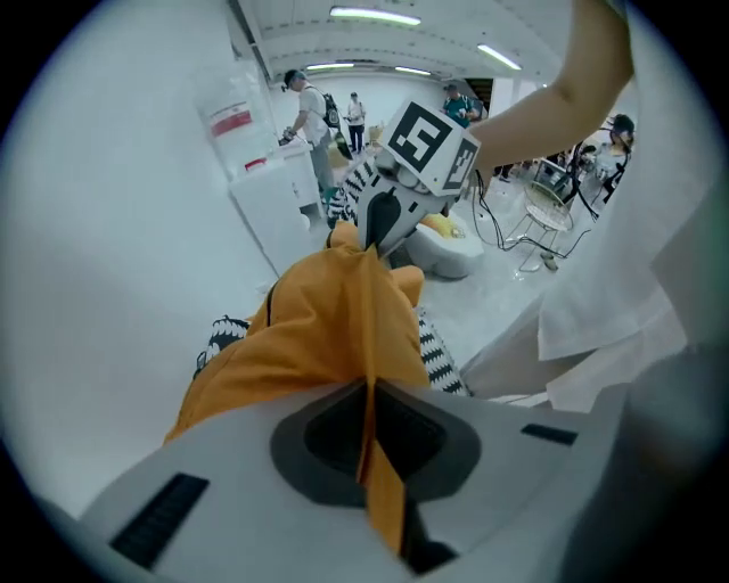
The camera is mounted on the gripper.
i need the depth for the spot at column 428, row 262 1149 millimeters
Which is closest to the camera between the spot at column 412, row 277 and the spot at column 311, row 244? The spot at column 412, row 277
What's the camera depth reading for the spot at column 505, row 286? 1175 millimeters
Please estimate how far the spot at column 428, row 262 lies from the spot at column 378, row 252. 1025 millimeters
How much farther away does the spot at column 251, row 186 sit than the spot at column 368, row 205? 436 millimeters
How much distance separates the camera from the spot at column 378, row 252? 230 millimeters
